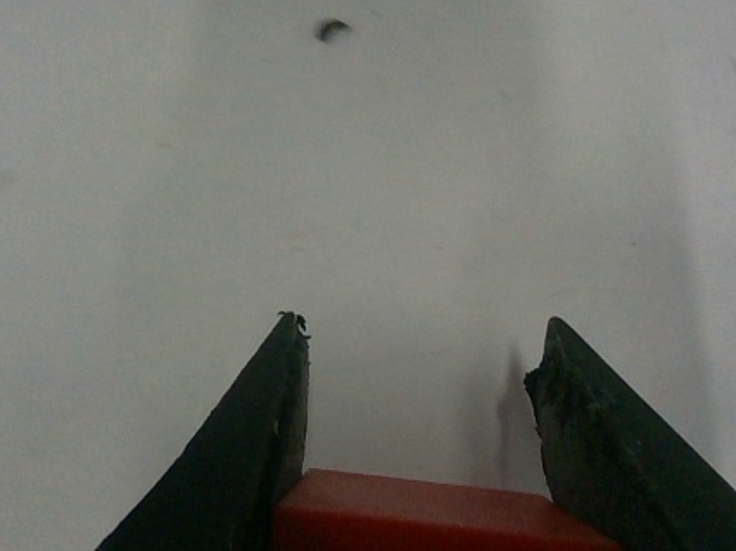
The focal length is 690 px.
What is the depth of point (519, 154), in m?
0.129
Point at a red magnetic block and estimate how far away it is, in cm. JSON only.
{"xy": [348, 527], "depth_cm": 6.9}
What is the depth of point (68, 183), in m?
0.135
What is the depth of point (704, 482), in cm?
6.9
